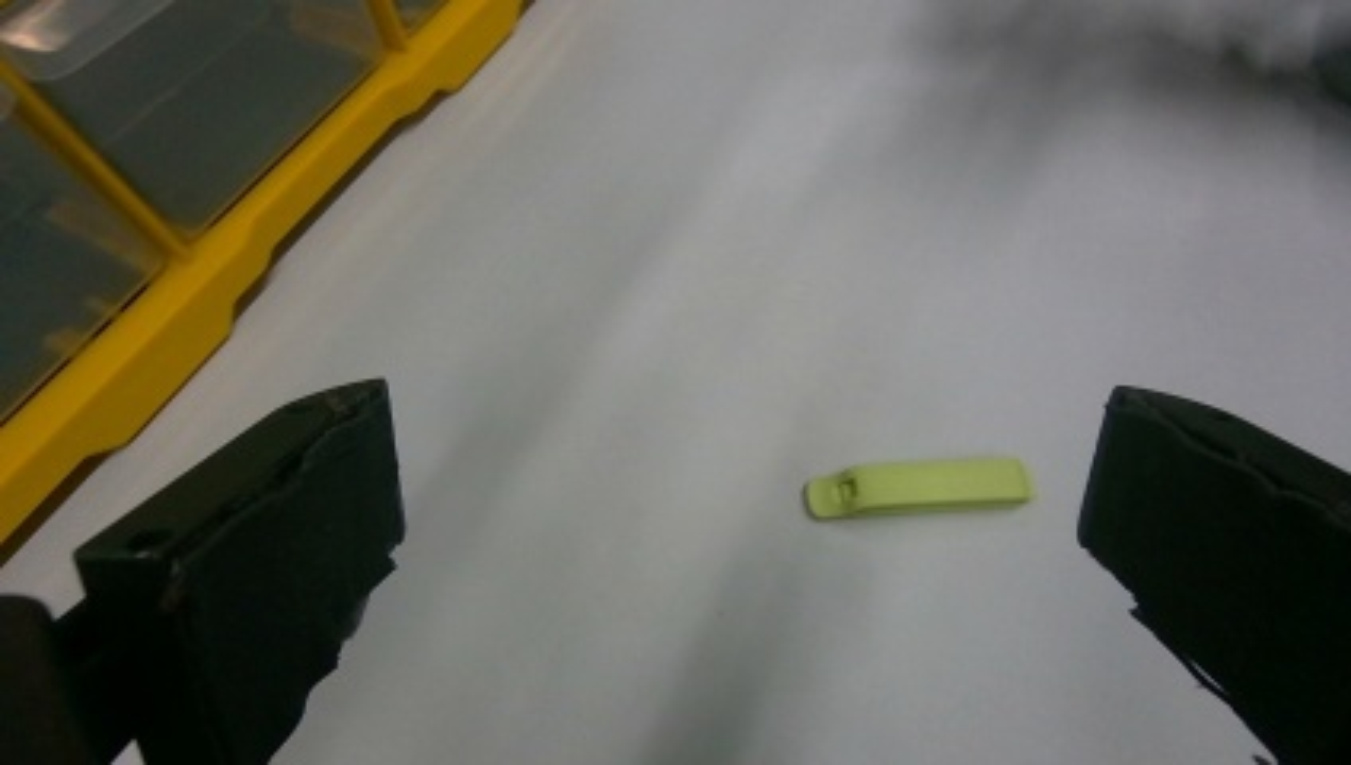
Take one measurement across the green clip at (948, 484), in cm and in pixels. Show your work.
Real size ≈ 6.6 cm
Opposite edges: (804, 495), (1030, 479)
Size in pixels = √((1030 - 804)² + (495 - 479)²) = 227 px
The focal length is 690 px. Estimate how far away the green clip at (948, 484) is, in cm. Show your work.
Distance = focal length × real size / size in pixels = 690 × 6.6 / 227 = 20.1 cm
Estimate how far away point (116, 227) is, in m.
0.210
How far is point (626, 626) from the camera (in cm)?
19.6
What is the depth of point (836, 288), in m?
0.252
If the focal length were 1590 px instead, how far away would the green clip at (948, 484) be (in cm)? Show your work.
Distance = focal length × real size / size in pixels = 1590 × 6.6 / 227 = 46.2 cm
